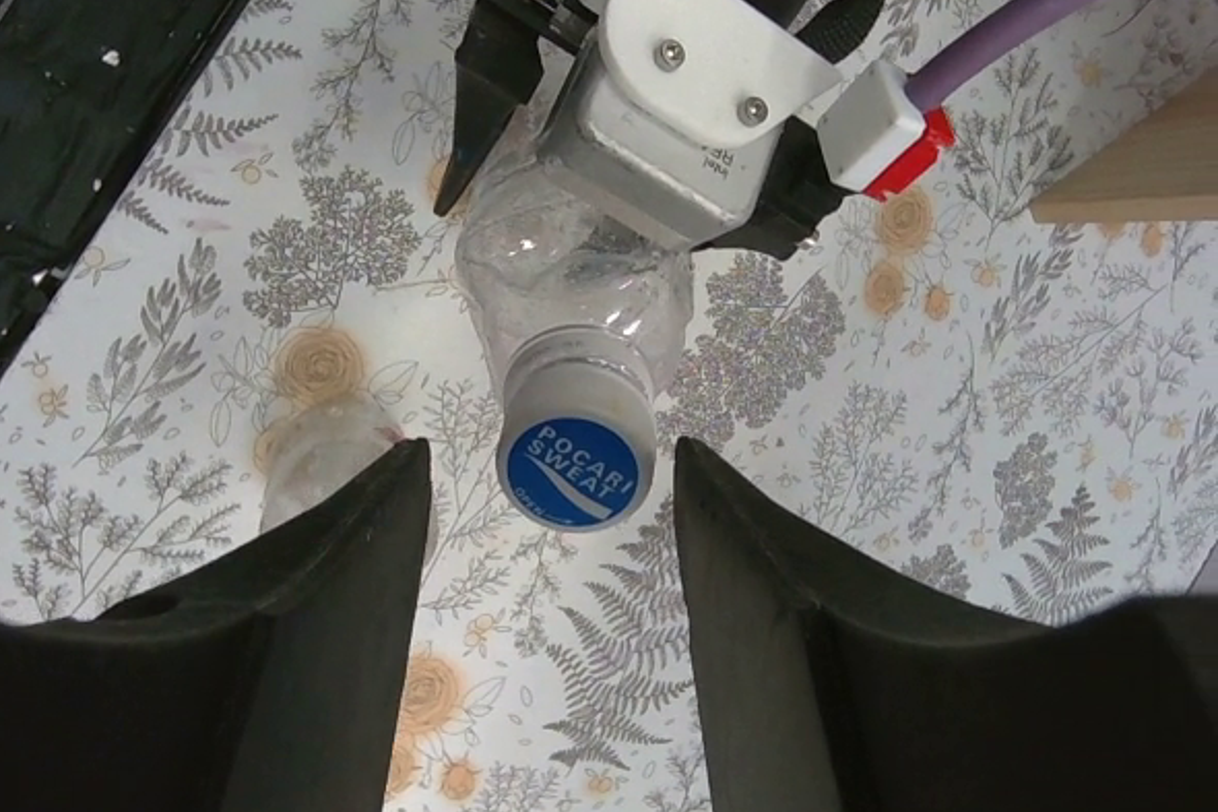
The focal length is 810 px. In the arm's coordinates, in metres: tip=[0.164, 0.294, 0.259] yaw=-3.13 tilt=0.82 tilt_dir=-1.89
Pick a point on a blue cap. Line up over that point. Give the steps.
Blue cap: at (579, 449)
Where the gripper would land: (550, 458)
Error right in the image ~ 0.004 m
Error up in the image ~ 0.002 m
Image right, in the arm's axes = (cos(yaw), sin(yaw)) = (cos(-3.13), sin(-3.13)) = (-1.000, -0.012)
Image up, in the arm's axes = (-sin(yaw), cos(yaw)) = (0.012, -1.000)
Move = error right * image right + error up * image up = 0.004 * (-1.000, -0.012) + 0.002 * (0.012, -1.000) = (-0.004, -0.002) m
New position = tip + move = (0.164, 0.294) + (-0.004, -0.002) = (0.160, 0.292) m
Length of the move = sqrt((-0.004)**2 + (-0.002)**2) = 0.004 m
Lined up before moving (within 0.02 m)? 0.004 < 0.02, so yes
